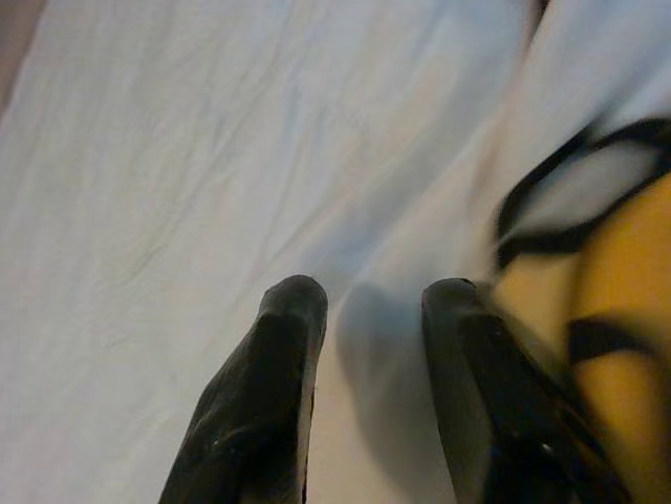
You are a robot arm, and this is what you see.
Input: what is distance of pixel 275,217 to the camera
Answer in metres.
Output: 0.144
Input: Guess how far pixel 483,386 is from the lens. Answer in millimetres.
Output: 67
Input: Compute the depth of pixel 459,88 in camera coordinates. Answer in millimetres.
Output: 116
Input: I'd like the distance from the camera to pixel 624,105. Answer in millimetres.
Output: 91
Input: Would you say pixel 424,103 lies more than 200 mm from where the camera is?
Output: no
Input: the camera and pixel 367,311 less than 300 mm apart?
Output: yes
